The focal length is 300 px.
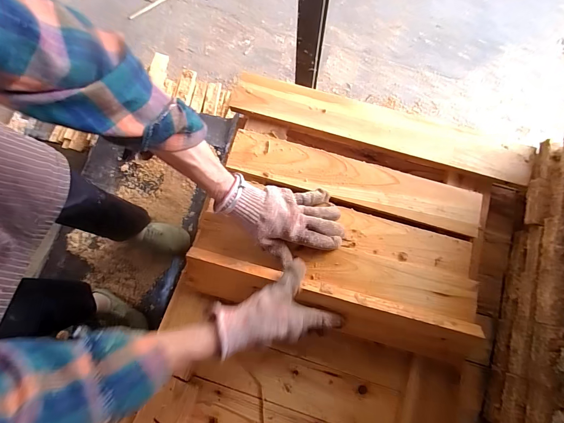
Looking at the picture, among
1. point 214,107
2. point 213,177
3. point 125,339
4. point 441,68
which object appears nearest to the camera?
point 125,339

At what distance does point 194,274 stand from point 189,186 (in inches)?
25.58

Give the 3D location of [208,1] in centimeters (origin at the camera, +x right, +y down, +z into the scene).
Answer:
(-50.2, -144.6, 205.5)

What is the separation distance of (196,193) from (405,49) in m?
1.801

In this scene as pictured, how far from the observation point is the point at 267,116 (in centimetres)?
51.4

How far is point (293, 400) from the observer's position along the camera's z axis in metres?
0.451

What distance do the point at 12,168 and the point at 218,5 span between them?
6.866ft

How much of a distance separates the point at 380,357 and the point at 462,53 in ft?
7.235

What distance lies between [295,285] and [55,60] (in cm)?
32.4

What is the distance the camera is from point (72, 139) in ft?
5.152

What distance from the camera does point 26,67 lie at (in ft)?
0.716

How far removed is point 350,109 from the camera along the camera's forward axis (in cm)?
50.5

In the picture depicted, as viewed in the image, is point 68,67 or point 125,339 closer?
point 68,67

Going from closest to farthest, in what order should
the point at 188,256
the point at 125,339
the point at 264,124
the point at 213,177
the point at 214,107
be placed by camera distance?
1. the point at 125,339
2. the point at 213,177
3. the point at 188,256
4. the point at 264,124
5. the point at 214,107

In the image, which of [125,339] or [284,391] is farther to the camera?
[284,391]

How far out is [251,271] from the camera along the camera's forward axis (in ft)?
1.347

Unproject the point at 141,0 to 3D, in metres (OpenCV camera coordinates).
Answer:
(-0.984, -1.484, 2.100)

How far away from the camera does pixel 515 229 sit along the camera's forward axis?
49.4cm

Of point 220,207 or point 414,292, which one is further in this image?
point 414,292

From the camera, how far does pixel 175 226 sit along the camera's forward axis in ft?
3.310

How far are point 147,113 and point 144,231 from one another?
0.735 metres

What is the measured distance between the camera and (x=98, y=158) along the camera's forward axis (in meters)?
1.070

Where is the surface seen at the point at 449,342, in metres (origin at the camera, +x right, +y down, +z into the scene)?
(0.227, 0.177, 0.405)
